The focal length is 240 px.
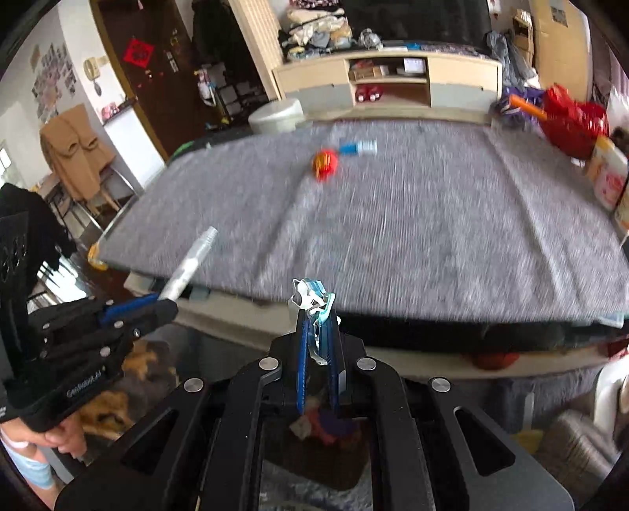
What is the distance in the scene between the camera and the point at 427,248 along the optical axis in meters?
0.220

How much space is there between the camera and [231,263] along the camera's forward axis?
0.272 m

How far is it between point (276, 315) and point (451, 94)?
61.12 inches

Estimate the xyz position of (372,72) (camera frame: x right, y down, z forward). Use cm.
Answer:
(37.4, -120.4, 119.3)

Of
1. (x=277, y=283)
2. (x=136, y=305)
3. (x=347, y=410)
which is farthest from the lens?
(x=277, y=283)

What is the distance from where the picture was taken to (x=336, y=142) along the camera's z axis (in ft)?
1.310

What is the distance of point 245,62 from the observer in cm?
146.1

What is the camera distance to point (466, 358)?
0.386 metres

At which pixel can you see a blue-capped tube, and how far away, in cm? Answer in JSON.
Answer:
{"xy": [359, 147], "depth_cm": 35.2}

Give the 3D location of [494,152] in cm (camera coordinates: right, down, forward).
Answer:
(30.0, -17.7, 29.2)

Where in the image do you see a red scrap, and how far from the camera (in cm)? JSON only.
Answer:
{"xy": [325, 162], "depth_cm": 31.9}

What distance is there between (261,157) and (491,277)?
42.8cm

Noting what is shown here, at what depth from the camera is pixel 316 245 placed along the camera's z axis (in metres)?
0.256

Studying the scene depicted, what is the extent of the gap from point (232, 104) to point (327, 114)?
3.483 feet

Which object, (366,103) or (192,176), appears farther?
(366,103)

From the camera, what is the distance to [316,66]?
46.59 inches

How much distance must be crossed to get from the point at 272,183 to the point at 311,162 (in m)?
0.072

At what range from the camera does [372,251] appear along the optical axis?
0.234 m

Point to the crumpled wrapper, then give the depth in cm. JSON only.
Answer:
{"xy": [311, 297], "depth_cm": 12.3}

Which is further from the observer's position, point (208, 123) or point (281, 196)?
point (208, 123)
